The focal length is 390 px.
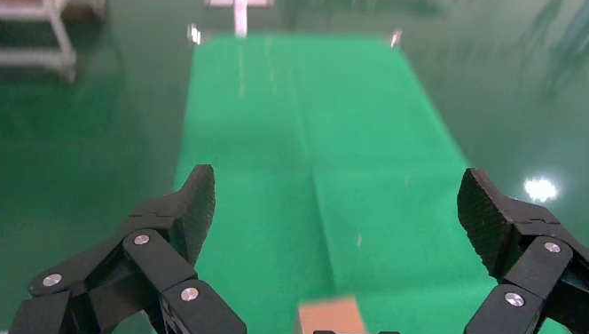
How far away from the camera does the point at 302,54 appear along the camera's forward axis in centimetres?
101.3

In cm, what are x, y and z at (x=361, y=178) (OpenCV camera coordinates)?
(12.5, 2.0, 71.2)

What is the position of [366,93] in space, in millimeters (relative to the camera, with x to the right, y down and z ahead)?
(171, -172, 898)

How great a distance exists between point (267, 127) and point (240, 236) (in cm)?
27.5

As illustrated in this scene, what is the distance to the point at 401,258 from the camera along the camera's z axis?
1.939 feet

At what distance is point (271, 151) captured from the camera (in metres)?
0.78

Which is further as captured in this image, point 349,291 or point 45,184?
point 45,184

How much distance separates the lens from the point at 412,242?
23.95 inches

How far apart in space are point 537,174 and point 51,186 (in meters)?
1.13

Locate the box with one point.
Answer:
[329,316]

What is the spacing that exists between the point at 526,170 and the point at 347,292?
60.1 centimetres

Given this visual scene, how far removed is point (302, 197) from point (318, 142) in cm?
14.6

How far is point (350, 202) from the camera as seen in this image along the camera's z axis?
2.196ft

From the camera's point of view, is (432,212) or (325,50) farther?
(325,50)

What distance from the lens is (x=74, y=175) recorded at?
0.93m

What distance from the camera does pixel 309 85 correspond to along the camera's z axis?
3.031ft

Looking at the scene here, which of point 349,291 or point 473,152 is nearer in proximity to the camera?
point 349,291

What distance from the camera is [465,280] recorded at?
0.56 m
